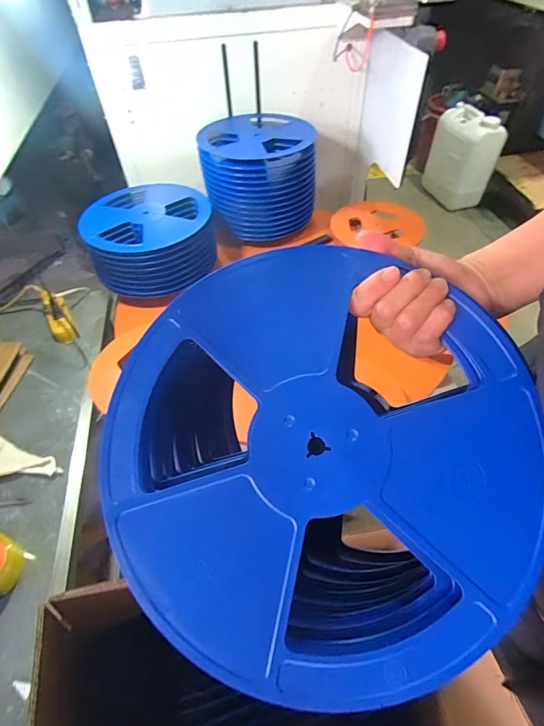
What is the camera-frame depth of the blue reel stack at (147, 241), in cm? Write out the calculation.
Opposite edges: (81, 239), (216, 239)
Real size across the view ≈ 34.4 cm
Apparent size = 216 - 81 = 135 px
Focal length ≈ 390 px
Distance = focal length · real size / apparent size = 390 · 34.4 / 135 = 99.4 cm
